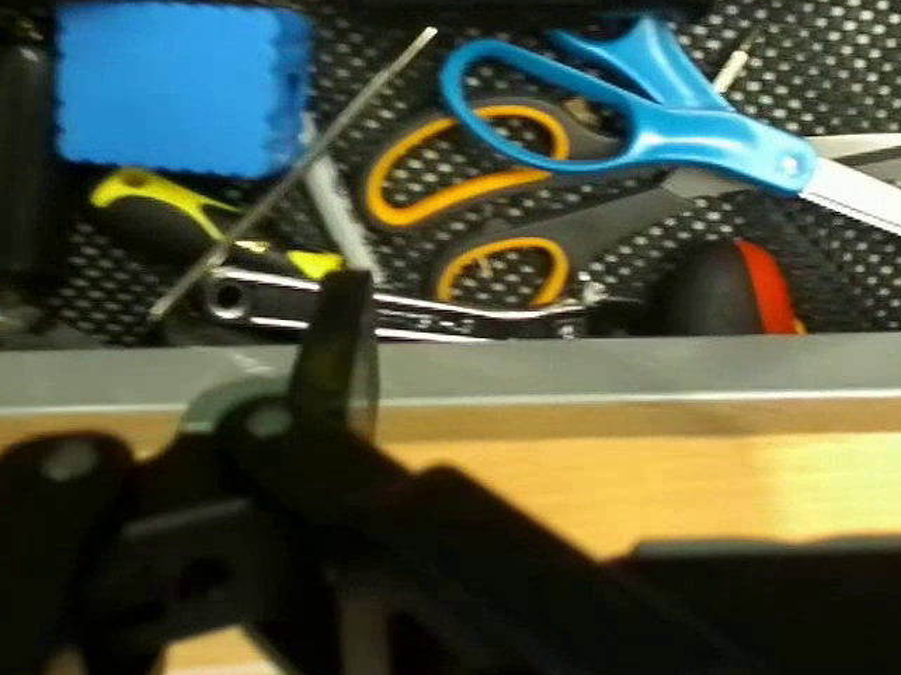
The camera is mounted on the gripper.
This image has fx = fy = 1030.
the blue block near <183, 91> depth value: 29 cm.
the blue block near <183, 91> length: 7 cm.
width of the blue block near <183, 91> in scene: 5 cm.
